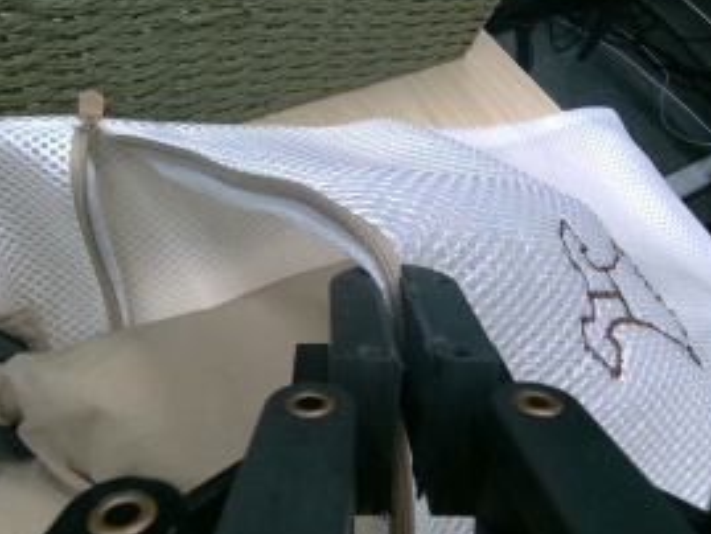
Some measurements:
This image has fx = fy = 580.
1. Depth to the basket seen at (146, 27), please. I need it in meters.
0.248
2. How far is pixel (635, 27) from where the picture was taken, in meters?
1.856
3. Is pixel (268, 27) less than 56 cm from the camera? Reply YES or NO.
YES.
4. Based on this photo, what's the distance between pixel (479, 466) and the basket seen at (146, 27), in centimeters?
24.2
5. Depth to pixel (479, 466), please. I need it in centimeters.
7.5
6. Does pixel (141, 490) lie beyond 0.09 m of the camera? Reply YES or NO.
NO.
